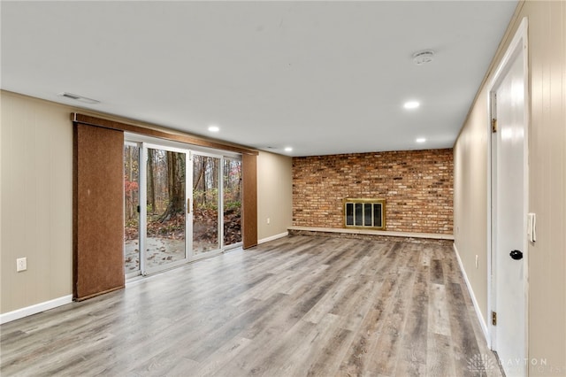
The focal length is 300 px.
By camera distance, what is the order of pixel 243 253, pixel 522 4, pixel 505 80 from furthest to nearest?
pixel 243 253, pixel 505 80, pixel 522 4

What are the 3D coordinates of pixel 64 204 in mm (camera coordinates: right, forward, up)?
(-2403, 3244, -180)

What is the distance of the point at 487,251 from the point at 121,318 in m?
3.30

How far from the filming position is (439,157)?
6.85m

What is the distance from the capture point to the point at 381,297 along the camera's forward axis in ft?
11.0

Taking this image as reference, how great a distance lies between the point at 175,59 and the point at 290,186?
6393 mm

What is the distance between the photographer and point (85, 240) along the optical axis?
338 cm

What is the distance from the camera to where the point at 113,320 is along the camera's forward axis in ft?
9.17

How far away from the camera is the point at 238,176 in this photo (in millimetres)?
6242

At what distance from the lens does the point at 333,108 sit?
343 centimetres

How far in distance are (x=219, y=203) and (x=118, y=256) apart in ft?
7.60

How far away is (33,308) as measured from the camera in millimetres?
2965

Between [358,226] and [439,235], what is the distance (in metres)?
1.87

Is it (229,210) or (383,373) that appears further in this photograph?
(229,210)

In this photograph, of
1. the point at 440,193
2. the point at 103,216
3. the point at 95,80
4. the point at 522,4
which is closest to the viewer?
the point at 522,4

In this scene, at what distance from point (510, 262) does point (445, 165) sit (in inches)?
218

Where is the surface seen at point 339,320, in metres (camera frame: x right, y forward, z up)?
(0.53, 2.76, -1.24)

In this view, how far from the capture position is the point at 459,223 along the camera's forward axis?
502cm

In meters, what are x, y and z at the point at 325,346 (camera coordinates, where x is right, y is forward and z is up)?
(0.34, 2.31, -1.23)

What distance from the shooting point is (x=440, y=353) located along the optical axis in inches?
86.0

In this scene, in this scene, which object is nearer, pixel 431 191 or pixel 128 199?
pixel 128 199

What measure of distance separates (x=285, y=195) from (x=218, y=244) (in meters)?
2.79

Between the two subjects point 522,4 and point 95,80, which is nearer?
point 522,4
